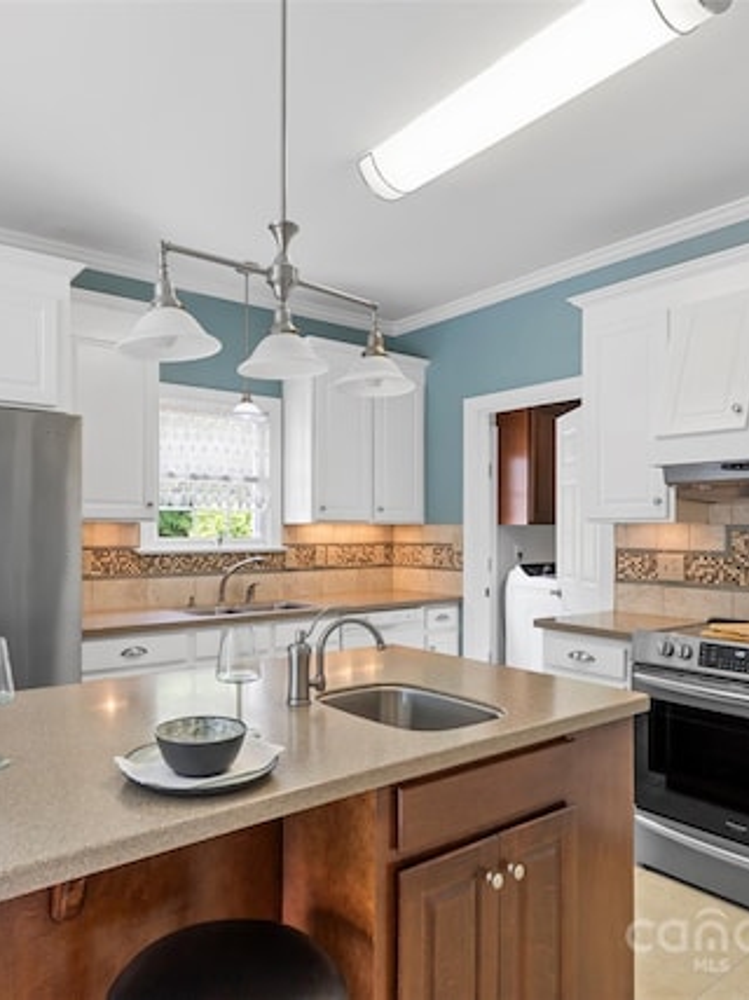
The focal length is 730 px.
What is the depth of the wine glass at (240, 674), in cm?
166.2
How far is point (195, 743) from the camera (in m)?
1.267
